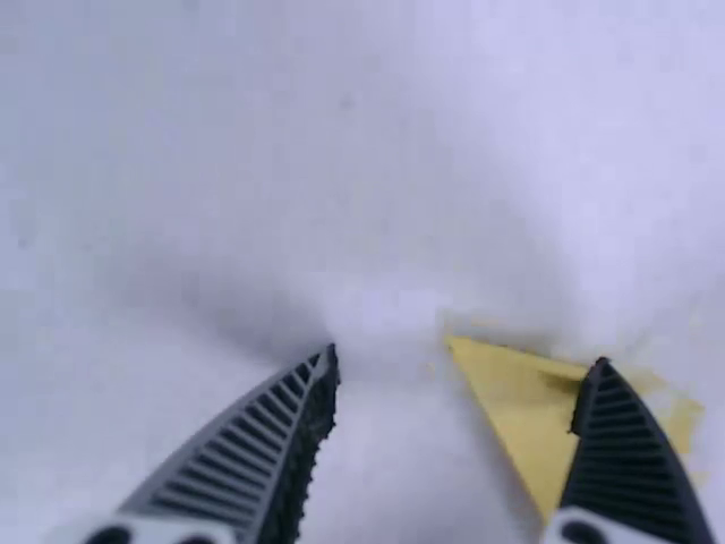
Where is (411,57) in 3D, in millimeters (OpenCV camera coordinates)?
(10, -45, 105)

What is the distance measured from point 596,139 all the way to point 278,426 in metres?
0.092

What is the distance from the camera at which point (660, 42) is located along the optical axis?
10.9 cm

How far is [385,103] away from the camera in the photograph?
10.7cm

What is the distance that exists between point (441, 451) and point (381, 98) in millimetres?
94

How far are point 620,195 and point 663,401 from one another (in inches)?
2.41

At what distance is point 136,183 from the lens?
0.111 m

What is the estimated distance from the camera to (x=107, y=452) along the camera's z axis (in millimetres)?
132

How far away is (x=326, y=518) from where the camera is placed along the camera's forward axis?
14.4cm

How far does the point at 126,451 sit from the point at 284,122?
0.304ft

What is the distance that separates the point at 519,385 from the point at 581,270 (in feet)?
0.110

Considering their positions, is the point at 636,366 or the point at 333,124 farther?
the point at 636,366

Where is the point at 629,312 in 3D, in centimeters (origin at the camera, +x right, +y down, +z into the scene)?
(6.9, 0.9, 13.2)

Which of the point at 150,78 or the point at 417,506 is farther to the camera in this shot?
the point at 417,506

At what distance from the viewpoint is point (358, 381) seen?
0.433 feet

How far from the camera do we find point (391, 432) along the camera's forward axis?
5.43 inches

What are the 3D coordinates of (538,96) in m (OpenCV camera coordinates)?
(0.038, -0.038, 0.110)

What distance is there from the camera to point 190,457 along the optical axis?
8.9cm

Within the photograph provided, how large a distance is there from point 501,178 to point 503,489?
89 mm

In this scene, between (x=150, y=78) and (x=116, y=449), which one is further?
(x=116, y=449)

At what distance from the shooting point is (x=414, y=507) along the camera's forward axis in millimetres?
146
